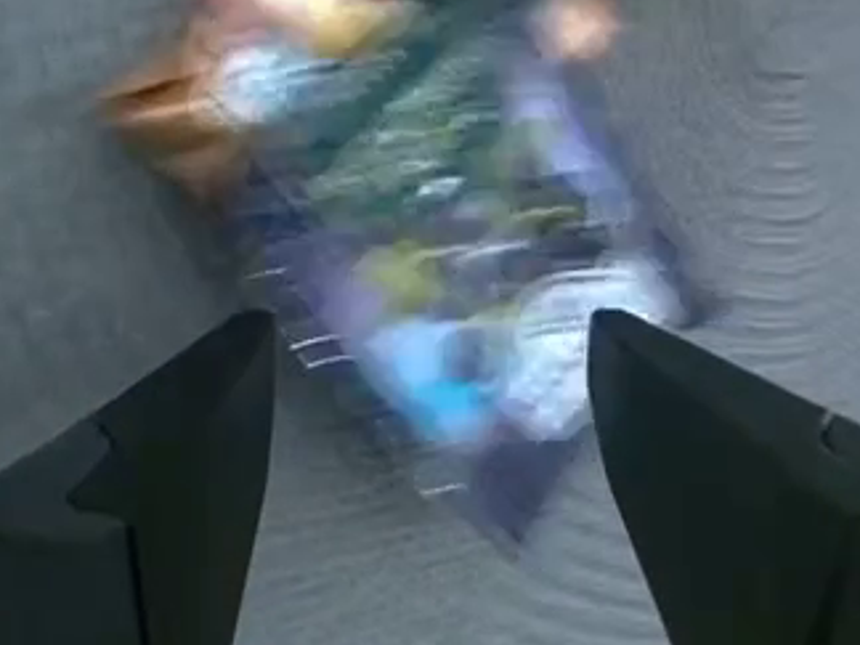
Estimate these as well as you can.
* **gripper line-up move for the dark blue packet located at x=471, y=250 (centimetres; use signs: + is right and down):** (0.7, -0.4)
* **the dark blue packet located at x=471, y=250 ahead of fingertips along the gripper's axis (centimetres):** 2.5
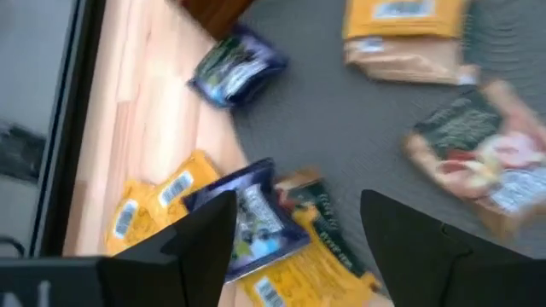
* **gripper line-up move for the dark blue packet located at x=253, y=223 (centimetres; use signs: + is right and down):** (-2.4, 4.4)
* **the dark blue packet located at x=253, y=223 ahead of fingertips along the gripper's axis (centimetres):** 5.2
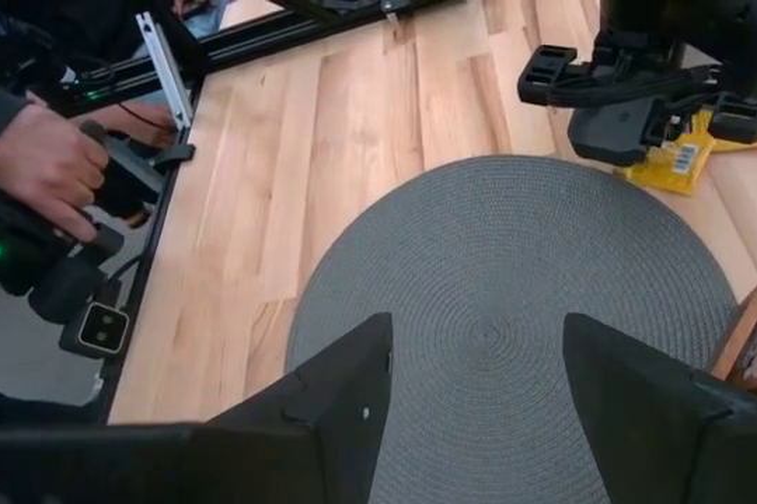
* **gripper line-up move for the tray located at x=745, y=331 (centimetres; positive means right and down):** (17.8, 8.7)
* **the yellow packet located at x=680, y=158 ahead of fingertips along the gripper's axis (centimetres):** 30.2
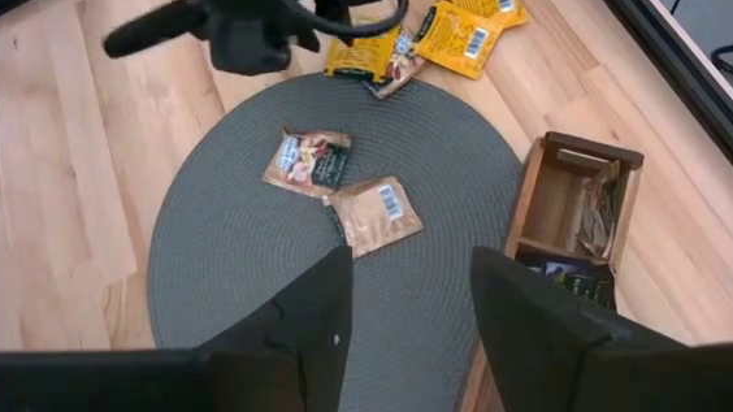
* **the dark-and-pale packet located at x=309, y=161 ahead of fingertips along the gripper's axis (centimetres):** 29.4
